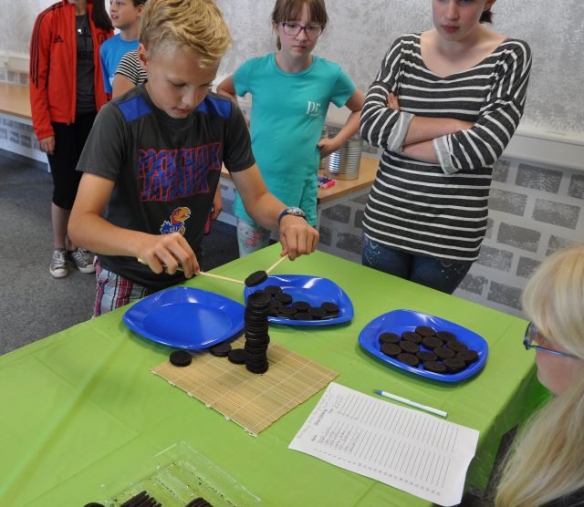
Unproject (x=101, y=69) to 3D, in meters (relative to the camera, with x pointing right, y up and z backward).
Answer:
(-1.10, 1.06, -3.10)

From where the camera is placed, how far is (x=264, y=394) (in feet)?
3.59

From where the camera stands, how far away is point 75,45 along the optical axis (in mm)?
3037

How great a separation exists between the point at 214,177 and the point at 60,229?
205 centimetres

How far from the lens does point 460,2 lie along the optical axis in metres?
1.54

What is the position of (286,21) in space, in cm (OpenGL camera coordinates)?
(-2, 94, -218)

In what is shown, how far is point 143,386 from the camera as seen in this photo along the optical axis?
109 cm

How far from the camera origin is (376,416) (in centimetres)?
106

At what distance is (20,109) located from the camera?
3721mm

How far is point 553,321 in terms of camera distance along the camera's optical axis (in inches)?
33.8

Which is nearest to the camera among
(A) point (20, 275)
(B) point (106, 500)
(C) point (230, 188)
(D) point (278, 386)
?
(B) point (106, 500)

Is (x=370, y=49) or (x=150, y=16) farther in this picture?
(x=370, y=49)

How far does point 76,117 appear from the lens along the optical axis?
10.2 ft

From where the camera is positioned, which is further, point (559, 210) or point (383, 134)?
point (559, 210)

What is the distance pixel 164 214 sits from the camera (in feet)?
5.04

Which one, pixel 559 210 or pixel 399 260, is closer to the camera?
pixel 399 260

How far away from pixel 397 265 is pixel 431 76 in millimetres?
611

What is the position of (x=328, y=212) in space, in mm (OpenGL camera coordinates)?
(239, 275, -3555)

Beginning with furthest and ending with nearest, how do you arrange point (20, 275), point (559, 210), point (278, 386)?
point (20, 275) > point (559, 210) > point (278, 386)

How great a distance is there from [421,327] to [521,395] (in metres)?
0.27

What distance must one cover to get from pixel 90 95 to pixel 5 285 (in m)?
1.22

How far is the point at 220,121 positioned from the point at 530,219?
1.85 m

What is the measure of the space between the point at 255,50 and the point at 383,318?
260 cm
